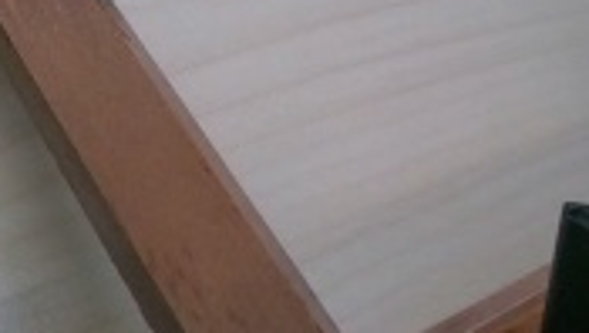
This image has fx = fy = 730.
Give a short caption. A blurry close-up of brown wooden strips and a pale, wood-grained surface.
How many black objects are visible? There is one black object, partly in view.
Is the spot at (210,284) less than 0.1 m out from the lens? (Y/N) Y
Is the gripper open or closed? Can't tell from this view
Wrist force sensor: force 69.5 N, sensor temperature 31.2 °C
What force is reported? 69.5 N
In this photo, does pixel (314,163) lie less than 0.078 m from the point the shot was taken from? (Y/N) N
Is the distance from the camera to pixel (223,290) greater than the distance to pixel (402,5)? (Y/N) N
